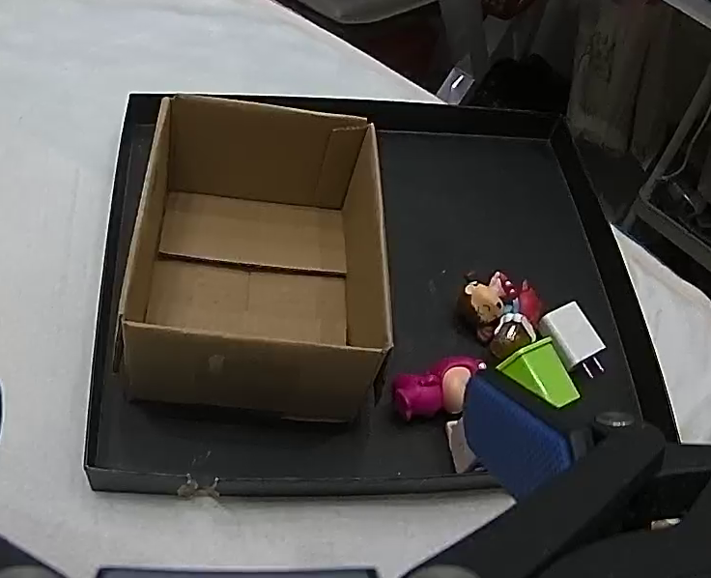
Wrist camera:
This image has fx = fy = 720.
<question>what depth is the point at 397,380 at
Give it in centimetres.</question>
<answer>It's about 48.3 centimetres away.</answer>
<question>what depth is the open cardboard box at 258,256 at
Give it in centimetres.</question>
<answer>It's about 52.3 centimetres away.</answer>
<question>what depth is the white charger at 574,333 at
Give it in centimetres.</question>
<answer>It's about 52.8 centimetres away.</answer>
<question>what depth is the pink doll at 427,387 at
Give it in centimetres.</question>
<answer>It's about 46.8 centimetres away.</answer>
